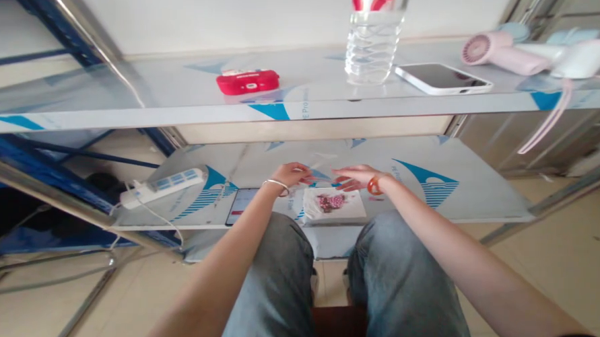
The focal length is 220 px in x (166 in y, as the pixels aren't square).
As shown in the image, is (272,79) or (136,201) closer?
(272,79)

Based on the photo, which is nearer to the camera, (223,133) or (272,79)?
(272,79)

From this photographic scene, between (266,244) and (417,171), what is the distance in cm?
58.7

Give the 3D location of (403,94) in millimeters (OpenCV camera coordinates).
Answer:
(158, -152, 309)

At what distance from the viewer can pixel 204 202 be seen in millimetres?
695

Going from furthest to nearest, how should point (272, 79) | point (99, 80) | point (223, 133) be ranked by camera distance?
1. point (223, 133)
2. point (99, 80)
3. point (272, 79)

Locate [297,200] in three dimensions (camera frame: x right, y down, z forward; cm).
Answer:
(-0.4, 12.7, 66.7)

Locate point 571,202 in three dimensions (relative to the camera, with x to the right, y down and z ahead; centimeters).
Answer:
(61.3, 10.1, 46.0)

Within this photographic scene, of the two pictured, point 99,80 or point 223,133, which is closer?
point 99,80

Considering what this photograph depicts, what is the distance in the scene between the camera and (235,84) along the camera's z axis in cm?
29.0

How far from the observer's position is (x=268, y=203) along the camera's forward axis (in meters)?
0.363

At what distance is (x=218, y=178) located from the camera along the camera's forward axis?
778mm

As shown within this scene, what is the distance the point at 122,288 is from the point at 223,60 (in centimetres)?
126.4

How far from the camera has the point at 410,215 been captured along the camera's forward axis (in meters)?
0.336

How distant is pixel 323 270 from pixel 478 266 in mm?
830

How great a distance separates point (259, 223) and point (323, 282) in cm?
77.1

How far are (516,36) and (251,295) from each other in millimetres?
706

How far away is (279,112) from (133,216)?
665 millimetres

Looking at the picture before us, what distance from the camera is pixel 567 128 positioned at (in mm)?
1022

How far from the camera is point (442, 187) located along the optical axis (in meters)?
0.636

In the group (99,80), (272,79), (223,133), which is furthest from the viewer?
(223,133)

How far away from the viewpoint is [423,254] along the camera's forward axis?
31.0 cm

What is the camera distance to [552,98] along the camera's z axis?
0.234 meters
